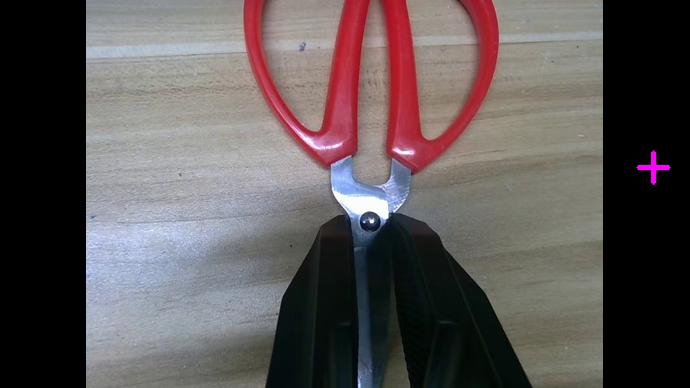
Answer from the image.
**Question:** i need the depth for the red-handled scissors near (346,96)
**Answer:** 4.0 inches

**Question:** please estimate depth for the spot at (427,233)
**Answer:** 3.4 inches

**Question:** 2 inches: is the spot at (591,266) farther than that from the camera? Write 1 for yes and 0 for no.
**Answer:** 1

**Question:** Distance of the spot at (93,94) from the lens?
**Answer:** 4.1 inches

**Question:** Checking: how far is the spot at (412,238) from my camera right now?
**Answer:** 3.2 inches

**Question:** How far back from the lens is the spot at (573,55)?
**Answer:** 4.9 inches

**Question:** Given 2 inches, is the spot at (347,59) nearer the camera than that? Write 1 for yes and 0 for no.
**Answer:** 0

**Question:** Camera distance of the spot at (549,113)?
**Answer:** 4.6 inches

